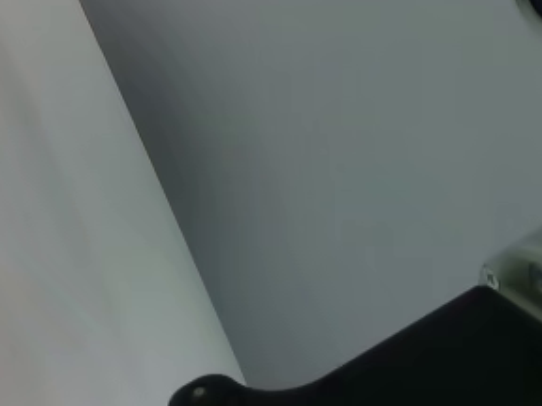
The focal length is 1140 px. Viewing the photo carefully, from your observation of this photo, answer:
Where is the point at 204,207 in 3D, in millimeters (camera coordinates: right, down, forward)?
(-40, 3, 683)

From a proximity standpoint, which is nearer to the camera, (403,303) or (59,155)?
(59,155)

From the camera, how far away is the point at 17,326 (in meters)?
0.452

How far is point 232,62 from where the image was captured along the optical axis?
0.664m

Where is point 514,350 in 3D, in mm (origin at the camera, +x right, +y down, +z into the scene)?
(58, 35, 272)

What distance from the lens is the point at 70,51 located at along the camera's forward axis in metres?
0.608

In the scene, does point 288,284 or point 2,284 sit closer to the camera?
point 2,284

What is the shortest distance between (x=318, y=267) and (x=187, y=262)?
8.1 centimetres

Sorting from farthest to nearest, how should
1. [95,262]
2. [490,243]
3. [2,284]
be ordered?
[490,243] → [95,262] → [2,284]

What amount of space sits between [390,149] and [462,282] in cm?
9.0

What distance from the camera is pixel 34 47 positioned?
568 mm

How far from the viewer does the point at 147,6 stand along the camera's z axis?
0.667 meters

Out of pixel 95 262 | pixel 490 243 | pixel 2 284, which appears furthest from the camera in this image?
pixel 490 243

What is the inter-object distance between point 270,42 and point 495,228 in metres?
0.168

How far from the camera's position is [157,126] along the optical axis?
0.679 m

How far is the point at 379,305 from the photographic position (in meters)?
0.677

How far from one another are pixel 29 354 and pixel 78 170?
0.435ft

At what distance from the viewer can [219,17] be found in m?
0.660

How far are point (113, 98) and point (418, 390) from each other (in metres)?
0.406

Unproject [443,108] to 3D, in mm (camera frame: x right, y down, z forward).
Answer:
(97, -54, 645)

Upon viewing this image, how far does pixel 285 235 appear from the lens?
67.8 cm

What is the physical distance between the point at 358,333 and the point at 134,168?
0.554 feet
